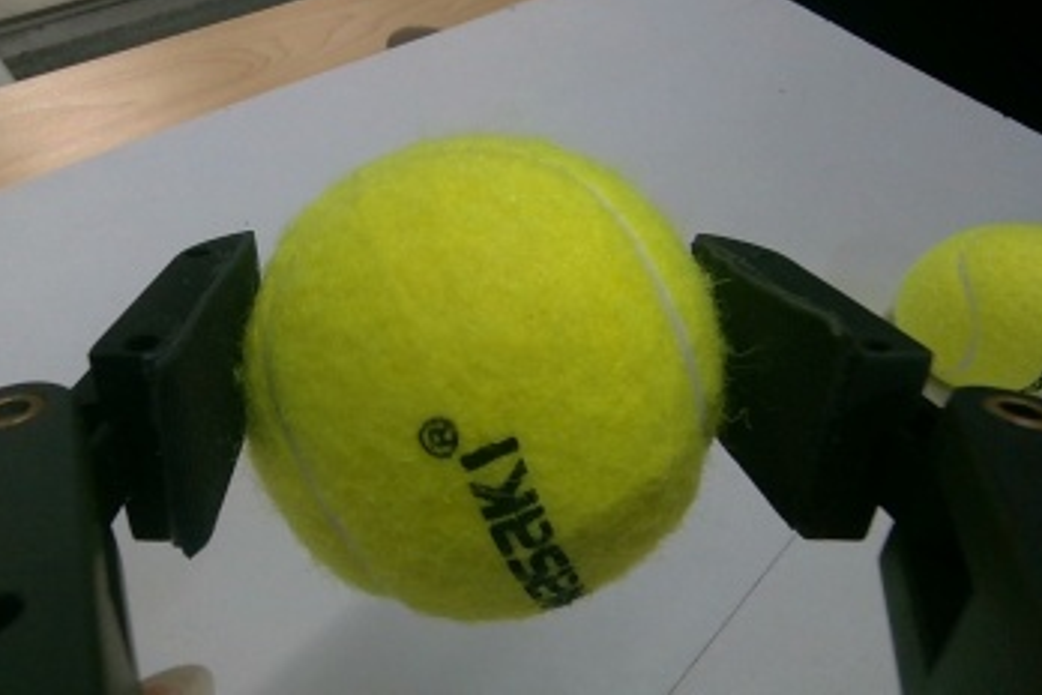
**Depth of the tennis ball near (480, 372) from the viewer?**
about 0.076 m

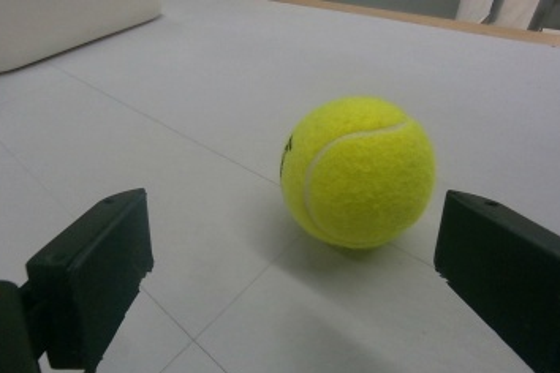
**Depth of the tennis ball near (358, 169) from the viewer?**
about 0.126 m

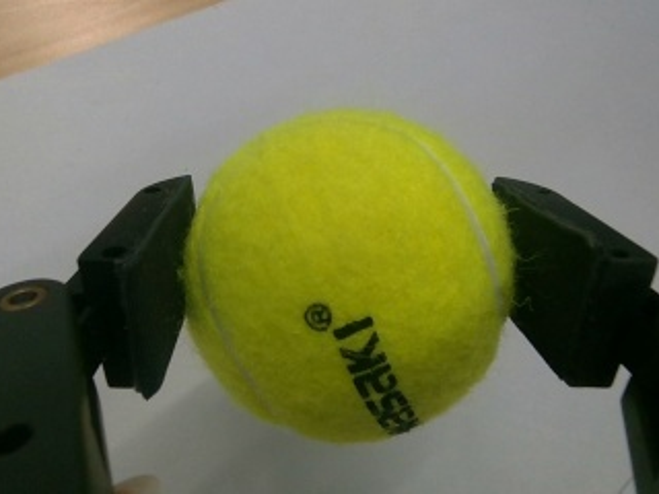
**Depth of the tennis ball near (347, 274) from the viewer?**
about 0.076 m

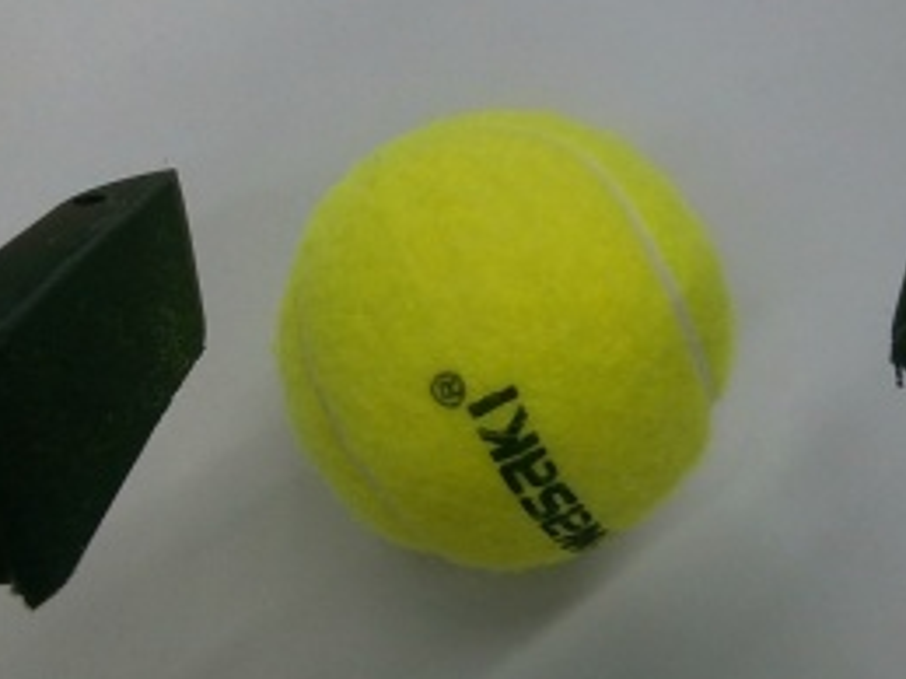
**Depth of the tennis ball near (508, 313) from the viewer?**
about 0.085 m

